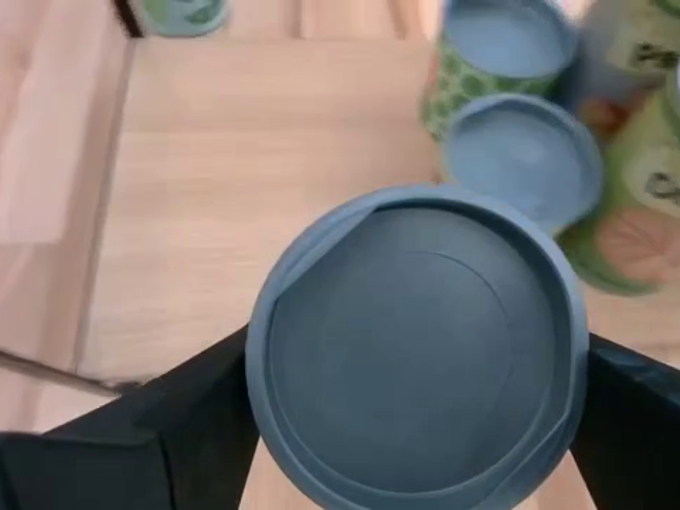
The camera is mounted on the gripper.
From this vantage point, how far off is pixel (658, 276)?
The depth is 193 mm.
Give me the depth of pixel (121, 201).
Close to 232 mm.
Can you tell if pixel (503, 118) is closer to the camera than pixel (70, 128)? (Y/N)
Y
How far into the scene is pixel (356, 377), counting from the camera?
The depth is 93 mm.
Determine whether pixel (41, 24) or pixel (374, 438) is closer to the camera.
Pixel (374, 438) is nearer.
